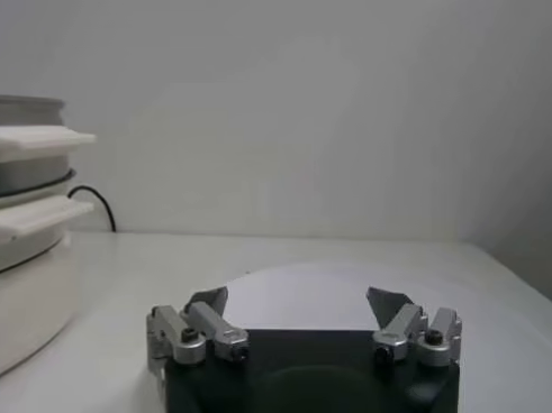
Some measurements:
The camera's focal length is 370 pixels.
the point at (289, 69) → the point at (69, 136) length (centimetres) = 37.0
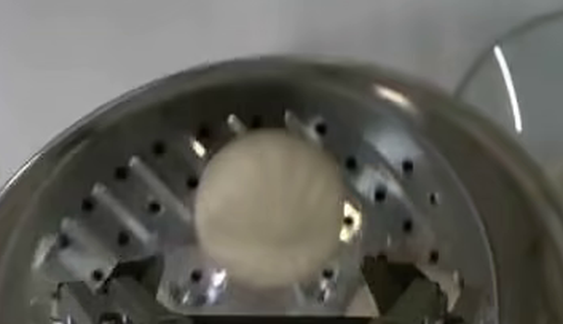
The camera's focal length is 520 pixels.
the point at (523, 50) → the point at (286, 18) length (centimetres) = 21.2
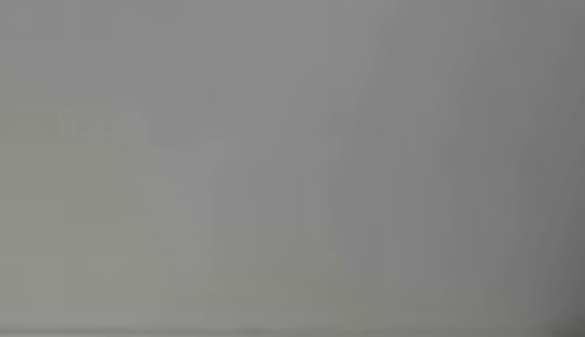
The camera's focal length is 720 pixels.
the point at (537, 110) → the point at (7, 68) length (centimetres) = 43.8
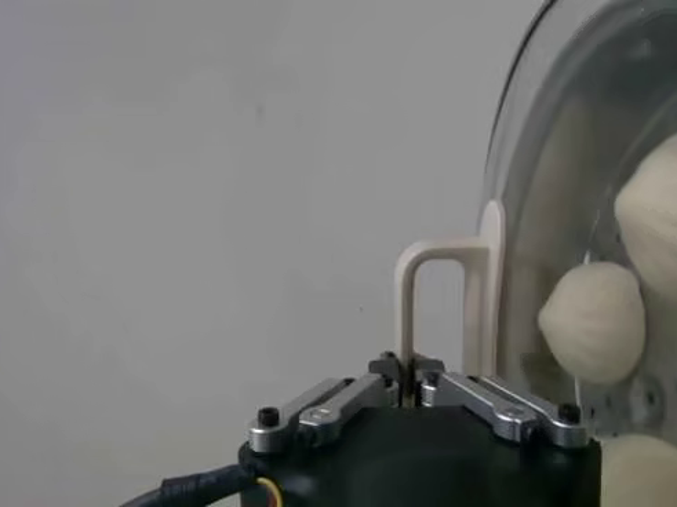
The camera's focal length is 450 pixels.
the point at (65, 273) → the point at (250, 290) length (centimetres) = 21.9
